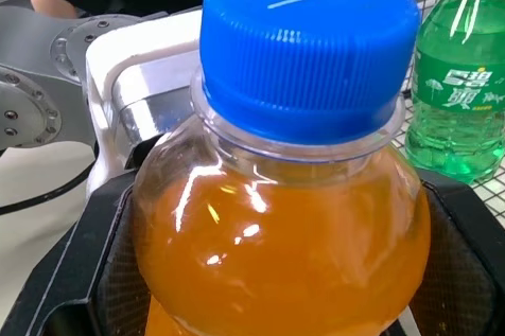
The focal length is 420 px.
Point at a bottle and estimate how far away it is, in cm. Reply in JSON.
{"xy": [281, 235], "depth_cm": 6.5}
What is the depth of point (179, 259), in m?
0.068
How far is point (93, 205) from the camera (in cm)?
7.5
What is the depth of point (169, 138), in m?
0.080
